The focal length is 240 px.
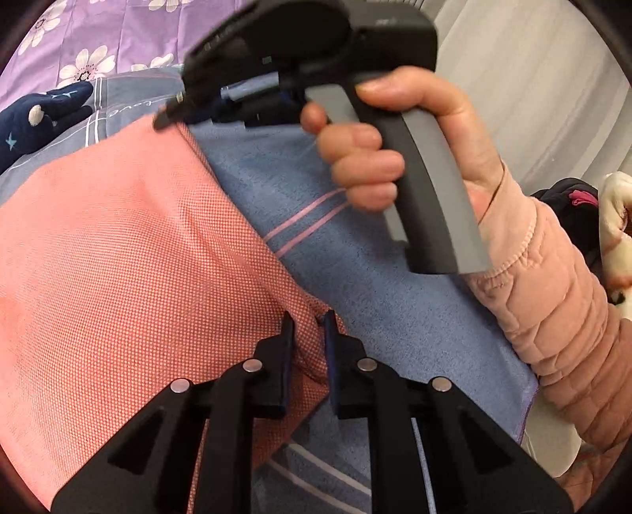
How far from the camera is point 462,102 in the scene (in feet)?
0.25

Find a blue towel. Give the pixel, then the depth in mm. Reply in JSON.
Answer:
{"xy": [375, 285], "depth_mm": 155}

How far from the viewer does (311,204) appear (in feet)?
0.58

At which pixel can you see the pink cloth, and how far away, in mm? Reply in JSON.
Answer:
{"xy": [118, 237], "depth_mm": 106}

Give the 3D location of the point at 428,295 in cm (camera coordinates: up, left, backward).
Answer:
(-2.8, -8.4, -16.2)

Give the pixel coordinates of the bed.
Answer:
(118, 47)

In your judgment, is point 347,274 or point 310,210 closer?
point 347,274

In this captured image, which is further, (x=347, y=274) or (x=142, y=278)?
(x=347, y=274)

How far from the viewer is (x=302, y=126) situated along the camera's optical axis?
101mm

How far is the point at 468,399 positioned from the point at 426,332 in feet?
0.30

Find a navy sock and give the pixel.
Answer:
[35, 115]

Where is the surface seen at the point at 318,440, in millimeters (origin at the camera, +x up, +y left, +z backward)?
(-84, -2, -88)

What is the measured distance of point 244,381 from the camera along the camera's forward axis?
0.07m

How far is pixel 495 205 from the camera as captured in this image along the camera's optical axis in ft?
0.30

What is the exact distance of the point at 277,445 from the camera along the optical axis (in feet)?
0.26

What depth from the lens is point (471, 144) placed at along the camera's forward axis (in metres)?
0.08

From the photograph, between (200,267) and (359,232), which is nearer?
(200,267)

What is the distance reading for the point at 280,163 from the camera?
193 mm

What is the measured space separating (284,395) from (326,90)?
0.406ft

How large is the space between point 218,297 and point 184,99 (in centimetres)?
12.3

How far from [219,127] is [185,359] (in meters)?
0.21
